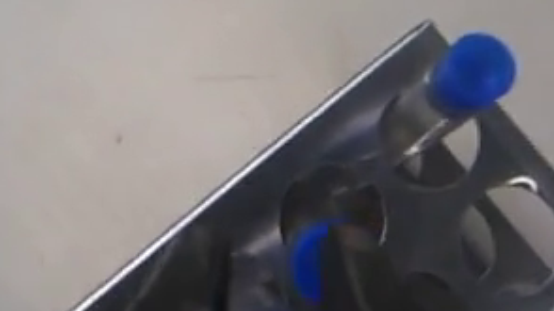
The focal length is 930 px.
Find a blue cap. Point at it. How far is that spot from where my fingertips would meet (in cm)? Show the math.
Where the fingertips would meet: at (275, 294), depth ≈ 12.0 cm
Blue cap: at (473, 76), depth ≈ 15.2 cm
Forward = object depth − fingertip depth = 15.2 − 12.0 = 3.2 cm
Right of the fingertips ≈ 3.2 cm
Down from the fingertips ≈ -2.7 cm
Straight-line distance = √(forward² + right² + down²) = √(3.2² + 3.2² + (-2.7)²) = 5.3 cm
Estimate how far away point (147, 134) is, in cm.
25.6
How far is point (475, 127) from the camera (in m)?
0.186
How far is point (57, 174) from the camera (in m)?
0.250
